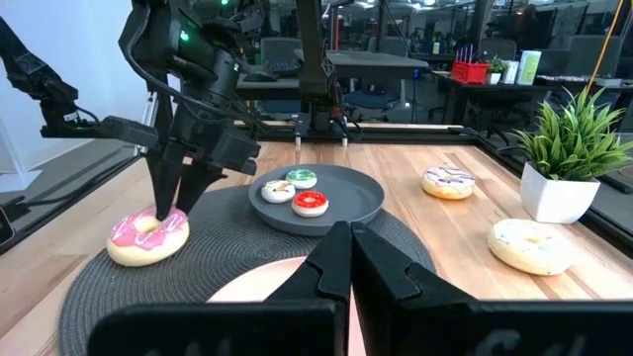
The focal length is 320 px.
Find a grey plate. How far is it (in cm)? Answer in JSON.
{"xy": [354, 193], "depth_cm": 49.9}
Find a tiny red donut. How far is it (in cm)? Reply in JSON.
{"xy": [311, 199], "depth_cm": 44.3}
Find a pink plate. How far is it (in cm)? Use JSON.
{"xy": [253, 286], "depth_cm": 29.2}
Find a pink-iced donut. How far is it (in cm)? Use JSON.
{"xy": [145, 238], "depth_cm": 34.2}
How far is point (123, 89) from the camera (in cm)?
296.8
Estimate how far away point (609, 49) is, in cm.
271.6
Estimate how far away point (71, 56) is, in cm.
250.4
